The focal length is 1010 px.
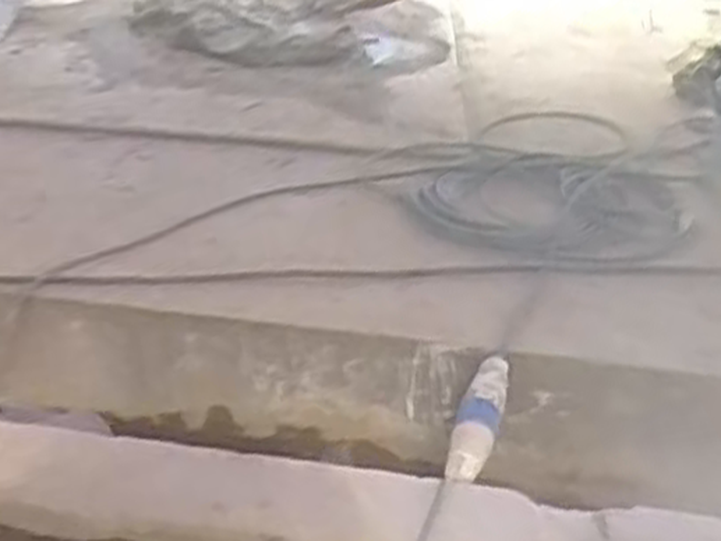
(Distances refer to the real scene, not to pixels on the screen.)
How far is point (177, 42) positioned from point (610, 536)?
1.688m

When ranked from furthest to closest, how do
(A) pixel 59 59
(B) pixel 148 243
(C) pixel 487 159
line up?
1. (A) pixel 59 59
2. (C) pixel 487 159
3. (B) pixel 148 243

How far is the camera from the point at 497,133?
2034mm

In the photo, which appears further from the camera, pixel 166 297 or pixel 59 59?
pixel 59 59

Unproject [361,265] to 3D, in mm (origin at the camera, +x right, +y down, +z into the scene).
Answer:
(2, -7, 1499)

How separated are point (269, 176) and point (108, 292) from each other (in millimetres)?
447

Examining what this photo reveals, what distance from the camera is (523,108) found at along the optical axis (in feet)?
7.253

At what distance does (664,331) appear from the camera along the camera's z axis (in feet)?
4.593

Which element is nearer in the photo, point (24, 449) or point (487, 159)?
point (24, 449)

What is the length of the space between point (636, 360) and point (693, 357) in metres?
0.085

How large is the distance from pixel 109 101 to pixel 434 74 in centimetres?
75.0

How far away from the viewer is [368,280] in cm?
149.0

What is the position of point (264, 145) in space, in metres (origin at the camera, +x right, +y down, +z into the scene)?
(-0.180, -0.234, 1.898)

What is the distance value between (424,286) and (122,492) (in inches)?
24.36

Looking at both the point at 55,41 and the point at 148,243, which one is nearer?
the point at 148,243

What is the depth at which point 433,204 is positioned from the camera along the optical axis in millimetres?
1701

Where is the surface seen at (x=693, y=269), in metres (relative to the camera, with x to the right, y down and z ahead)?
(0.508, -0.001, 1.557)

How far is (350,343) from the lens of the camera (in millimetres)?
1364

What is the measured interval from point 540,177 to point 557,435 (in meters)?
0.512

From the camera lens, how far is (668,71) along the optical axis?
102.44 inches

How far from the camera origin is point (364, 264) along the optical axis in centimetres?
149.9

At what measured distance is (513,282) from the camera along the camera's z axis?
1509 millimetres

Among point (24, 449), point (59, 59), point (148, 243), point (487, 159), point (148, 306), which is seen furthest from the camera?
point (59, 59)
